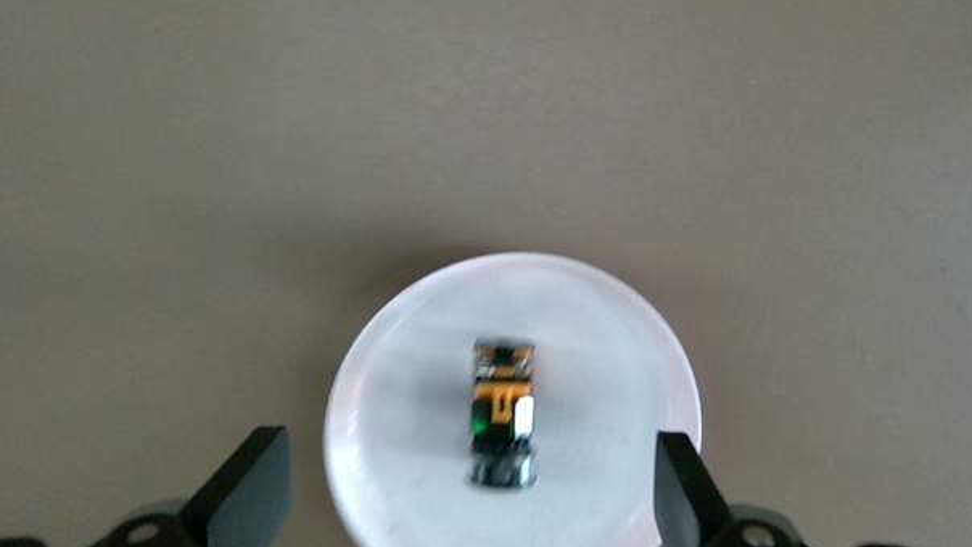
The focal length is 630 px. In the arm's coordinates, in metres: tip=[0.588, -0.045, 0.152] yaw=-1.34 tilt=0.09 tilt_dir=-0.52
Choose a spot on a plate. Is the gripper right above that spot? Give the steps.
Plate: pixel (559, 539)
Where the gripper would land: (477, 324)
Error right in the picture ~ 0.040 m
Error up in the picture ~ -0.116 m
Picture right, in the arm's axes = (cos(yaw), sin(yaw)) = (cos(-1.34), sin(-1.34)) = (0.229, -0.973)
Picture up, in the arm's axes = (-sin(yaw), cos(yaw)) = (0.973, 0.229)
Move = error right * picture right + error up * picture up = 0.040 * (0.229, -0.973) + (-0.116) * (0.973, 0.229) = (-0.104, -0.065) m
Target = tip + move = (0.588, -0.045) + (-0.104, -0.065) = (0.484, -0.110) m
Distance to move = sqrt((-0.104)**2 + (-0.065)**2) = 0.123 m
Lined up (within 0.02 m)? 0.123 >= 0.02, so no
